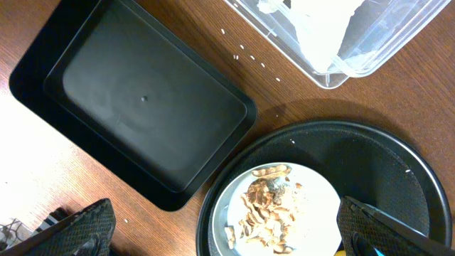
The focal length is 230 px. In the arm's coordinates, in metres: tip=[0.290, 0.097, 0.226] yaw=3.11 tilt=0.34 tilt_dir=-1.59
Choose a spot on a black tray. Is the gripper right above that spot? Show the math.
Black tray: at (109, 77)
Spot straight below the gripper: (227, 133)
Error right in the picture: about -0.167 m
Error up in the picture: about 0.077 m
Picture right, in the arm's axes = (cos(yaw), sin(yaw)) = (cos(3.11), sin(3.11)) = (-1.000, 0.032)
Picture up, in the arm's axes = (-sin(yaw), cos(yaw)) = (-0.032, -1.000)
Move = error right * picture right + error up * picture up = -0.167 * (-1.000, 0.032) + 0.077 * (-0.032, -1.000) = (0.165, -0.082) m
New position = tip + move = (0.290, 0.097) + (0.165, -0.082) = (0.455, 0.015) m
Distance to move = sqrt(0.165^2 + (-0.082)^2) = 0.184 m
Lined up (within 0.02 m)? 0.184 >= 0.02, so no
